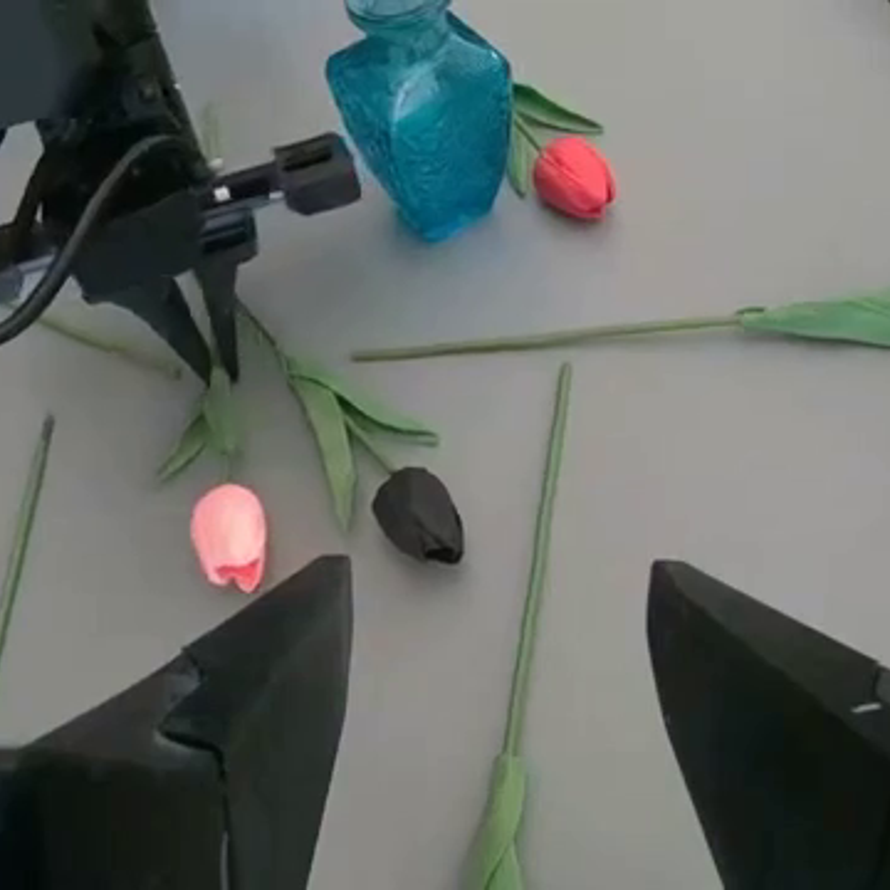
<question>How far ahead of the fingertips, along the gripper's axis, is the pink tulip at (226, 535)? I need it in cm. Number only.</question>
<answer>20.9</answer>
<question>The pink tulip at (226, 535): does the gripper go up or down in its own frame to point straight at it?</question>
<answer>down</answer>
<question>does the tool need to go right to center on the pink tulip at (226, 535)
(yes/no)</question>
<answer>No.</answer>
